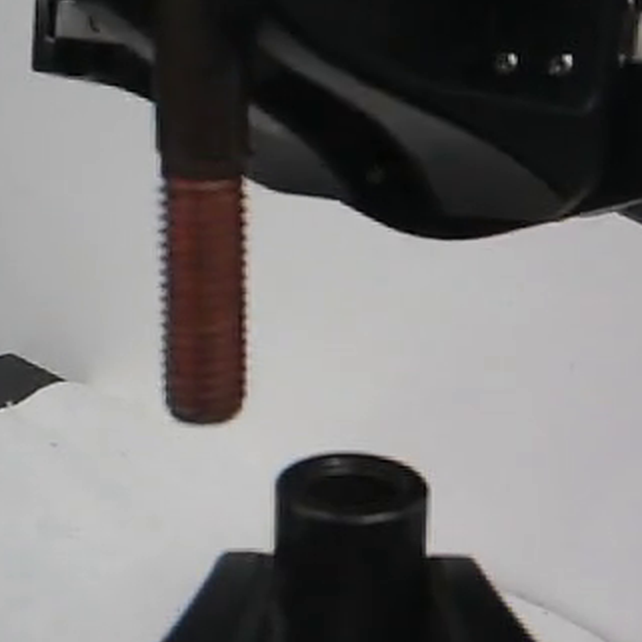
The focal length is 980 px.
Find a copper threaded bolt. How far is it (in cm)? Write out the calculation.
Location: (201, 209)
Edges: (205, 181), (205, 423)
Span in pixels = 423 − 181 = 242 px
True span ≈ 2.6 cm
Distance = focal length × true span / span in pixels = 980 × 2.6 / 242 = 10.5 cm
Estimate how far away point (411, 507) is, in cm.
10.5
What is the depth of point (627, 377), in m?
0.69
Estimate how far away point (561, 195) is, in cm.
14.2
